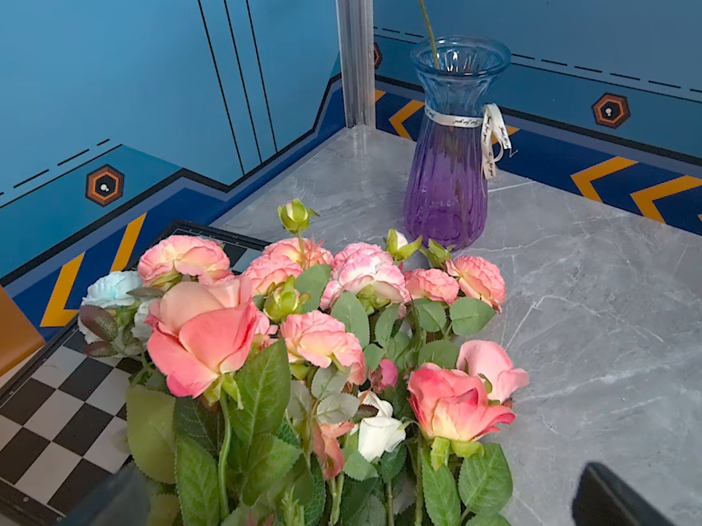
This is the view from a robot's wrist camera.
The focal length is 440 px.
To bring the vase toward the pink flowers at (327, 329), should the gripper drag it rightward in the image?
No
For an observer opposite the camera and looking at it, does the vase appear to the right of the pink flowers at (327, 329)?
No
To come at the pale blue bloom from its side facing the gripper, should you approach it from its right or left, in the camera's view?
Right
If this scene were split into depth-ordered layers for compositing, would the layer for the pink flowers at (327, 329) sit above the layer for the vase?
Yes
